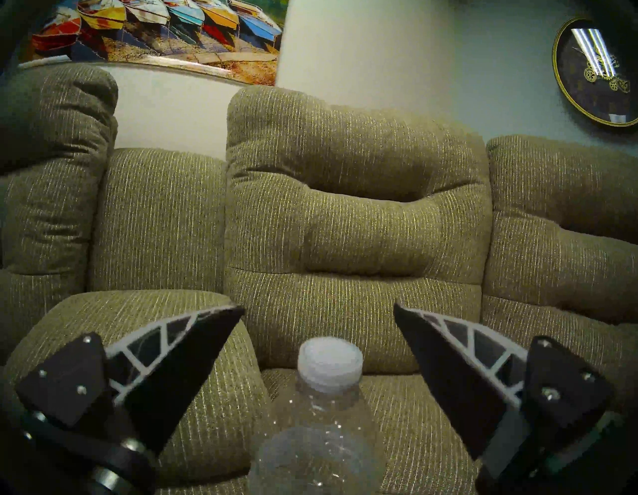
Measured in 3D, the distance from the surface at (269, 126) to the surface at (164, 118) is 476 mm.
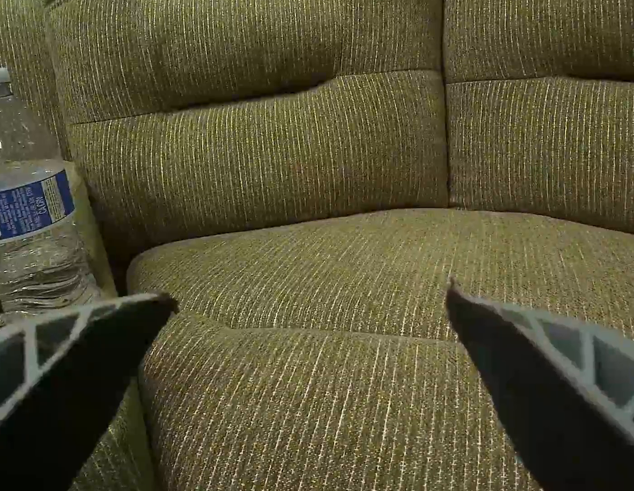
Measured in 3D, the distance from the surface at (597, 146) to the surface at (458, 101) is 214 mm.
